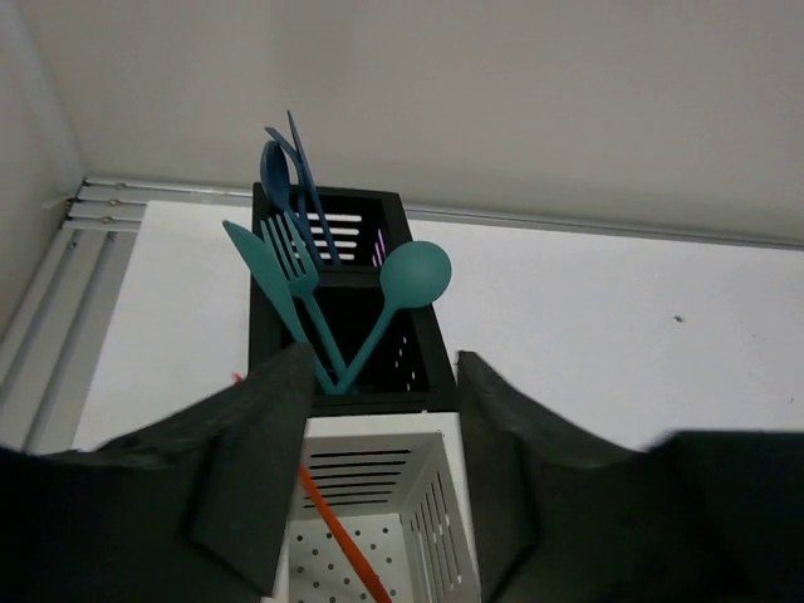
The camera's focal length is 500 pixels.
lateral offset of the teal spoon located at (417, 270) from the gripper fingers in cm?
1.4 centimetres right
Is the separation between the thin teal utensil located at (260, 260) and the tool tip below 27 centimetres?
a. Yes b. No
a
Along the gripper's pointing direction, would the teal spoon located at (417, 270) lie beyond a 20 centimetres advance?
a. Yes b. No
b
